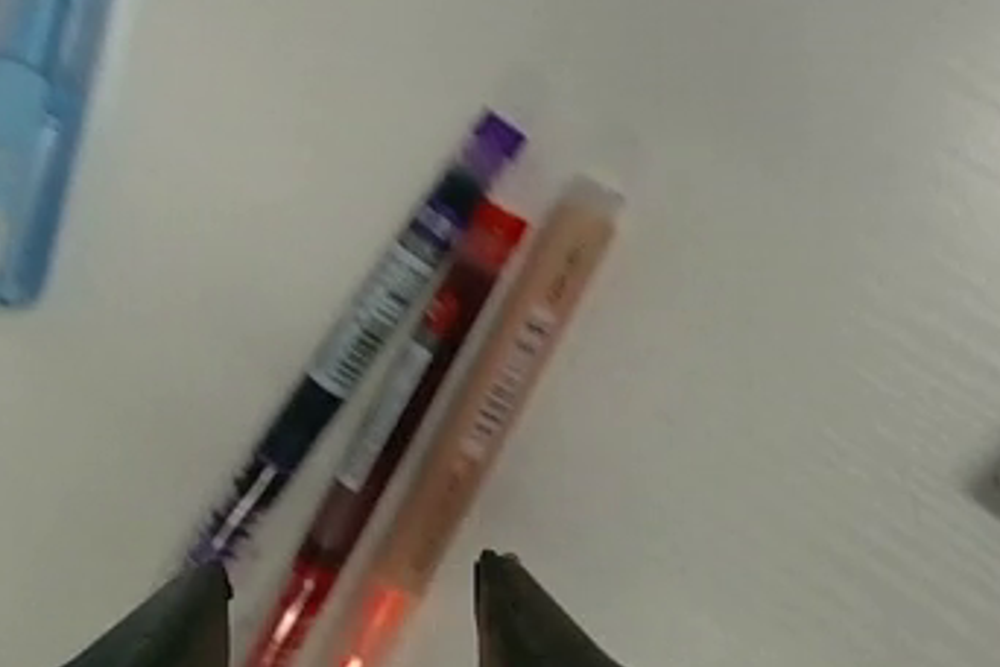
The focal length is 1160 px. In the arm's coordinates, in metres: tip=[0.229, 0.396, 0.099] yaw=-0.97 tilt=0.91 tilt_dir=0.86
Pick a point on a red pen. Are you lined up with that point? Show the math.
Red pen: at (492, 235)
Going straight down, the gripper lands at: (482, 535)
Gap right in the image ≈ 0.004 m
Gap up in the image ≈ 0.054 m
Image right, in the arm's axes = (cos(yaw), sin(yaw)) = (cos(-0.97), sin(-0.97)) = (0.565, -0.825)
Image up, in the arm's axes = (-sin(yaw), cos(yaw)) = (0.825, 0.565)
Move = gap right × image right + gap up × image up = 0.004 × (0.565, -0.825) + 0.054 × (0.825, 0.565) = (0.047, 0.027) m
Goal = tip + move = (0.229, 0.396) + (0.047, 0.027) = (0.276, 0.423) m
Length of the move = √(0.047² + 0.027²) = 0.054 m
Lined up (within 0.02 m)? 0.054 ≥ 0.02, so no
